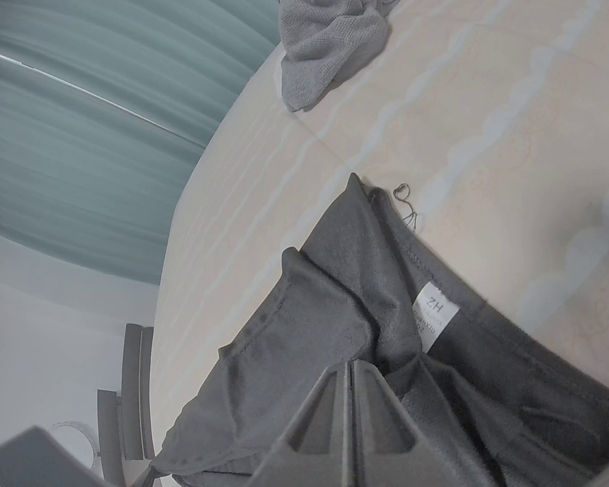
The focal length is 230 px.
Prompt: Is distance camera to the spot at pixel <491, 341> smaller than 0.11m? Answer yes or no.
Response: yes

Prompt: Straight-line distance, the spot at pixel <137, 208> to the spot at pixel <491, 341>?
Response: 2.123m

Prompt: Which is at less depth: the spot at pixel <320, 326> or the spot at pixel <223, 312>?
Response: the spot at pixel <320, 326>

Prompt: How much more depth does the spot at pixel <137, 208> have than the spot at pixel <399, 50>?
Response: 1.454m

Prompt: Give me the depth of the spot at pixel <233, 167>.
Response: 0.457m

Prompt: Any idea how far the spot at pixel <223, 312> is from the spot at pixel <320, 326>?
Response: 0.185m

